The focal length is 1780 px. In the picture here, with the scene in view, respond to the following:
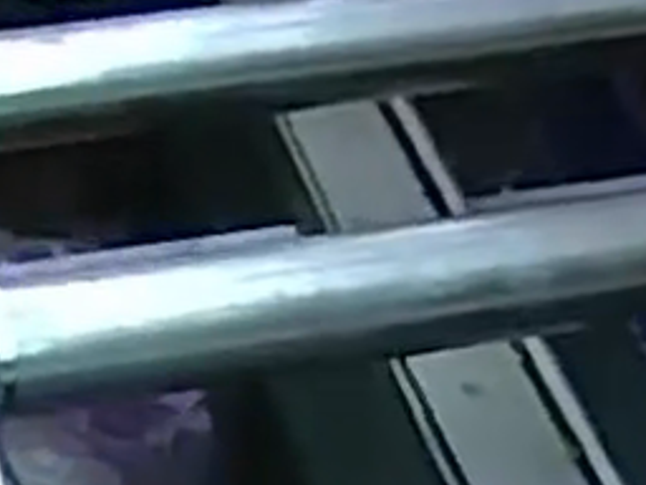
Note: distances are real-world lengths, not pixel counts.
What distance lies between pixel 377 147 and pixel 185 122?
11.6cm

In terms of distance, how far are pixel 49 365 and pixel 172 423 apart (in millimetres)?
679

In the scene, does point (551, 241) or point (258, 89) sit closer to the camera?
point (551, 241)

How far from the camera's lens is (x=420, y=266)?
67.2 cm

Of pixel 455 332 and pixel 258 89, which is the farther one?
pixel 258 89

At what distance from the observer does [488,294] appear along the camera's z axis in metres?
0.69

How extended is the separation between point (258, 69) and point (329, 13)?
0.132 feet

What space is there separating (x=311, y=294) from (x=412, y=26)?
0.621 feet

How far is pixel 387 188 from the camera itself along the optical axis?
0.90 m

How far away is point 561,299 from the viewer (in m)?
0.69

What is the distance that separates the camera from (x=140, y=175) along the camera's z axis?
80.6 cm

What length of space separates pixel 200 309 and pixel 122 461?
2.356 feet

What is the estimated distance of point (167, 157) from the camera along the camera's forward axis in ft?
2.65

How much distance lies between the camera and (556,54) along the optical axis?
0.84m

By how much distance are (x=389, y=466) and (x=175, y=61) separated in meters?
0.59

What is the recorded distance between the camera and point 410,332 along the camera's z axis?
0.68m

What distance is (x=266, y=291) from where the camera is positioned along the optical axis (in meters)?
0.66

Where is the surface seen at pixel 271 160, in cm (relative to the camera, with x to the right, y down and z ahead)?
(-2.4, -3.8, 82.5)

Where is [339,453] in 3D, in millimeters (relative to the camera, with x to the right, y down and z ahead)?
(11, 151, 1293)

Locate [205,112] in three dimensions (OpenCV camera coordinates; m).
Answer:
(-0.052, -0.057, 0.785)
